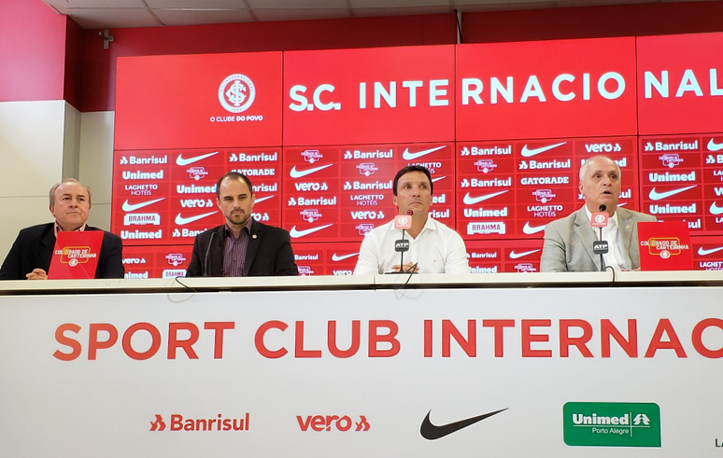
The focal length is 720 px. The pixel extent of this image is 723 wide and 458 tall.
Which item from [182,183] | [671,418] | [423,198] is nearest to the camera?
[671,418]

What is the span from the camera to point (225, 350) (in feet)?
7.64

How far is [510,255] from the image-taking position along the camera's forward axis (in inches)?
167

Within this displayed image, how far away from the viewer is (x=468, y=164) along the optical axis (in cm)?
434

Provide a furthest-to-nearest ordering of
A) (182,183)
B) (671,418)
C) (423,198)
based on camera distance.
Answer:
(182,183) > (423,198) > (671,418)

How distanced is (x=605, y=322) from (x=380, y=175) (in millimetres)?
2375

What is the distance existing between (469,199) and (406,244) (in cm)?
181

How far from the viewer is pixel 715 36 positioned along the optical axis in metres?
4.21

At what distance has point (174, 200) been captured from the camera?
450cm

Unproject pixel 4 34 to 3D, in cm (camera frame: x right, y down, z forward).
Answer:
(-258, -140, 521)

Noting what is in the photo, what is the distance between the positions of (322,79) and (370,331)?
2573mm

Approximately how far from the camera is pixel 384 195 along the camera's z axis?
4.37 meters

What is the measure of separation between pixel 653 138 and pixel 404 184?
5.80 ft

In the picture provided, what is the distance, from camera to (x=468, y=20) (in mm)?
5113

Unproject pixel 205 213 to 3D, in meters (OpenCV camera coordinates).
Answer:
(-0.96, -0.10, 4.45)

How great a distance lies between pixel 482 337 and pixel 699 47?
2921 millimetres

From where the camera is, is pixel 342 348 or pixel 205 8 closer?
pixel 342 348

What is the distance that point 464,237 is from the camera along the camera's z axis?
4.29 m

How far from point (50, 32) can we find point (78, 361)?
358 centimetres

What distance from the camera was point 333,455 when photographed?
222 cm

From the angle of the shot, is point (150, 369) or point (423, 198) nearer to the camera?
point (150, 369)

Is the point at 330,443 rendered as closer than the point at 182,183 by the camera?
Yes

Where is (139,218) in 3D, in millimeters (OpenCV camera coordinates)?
(-1380, -64, 4484)
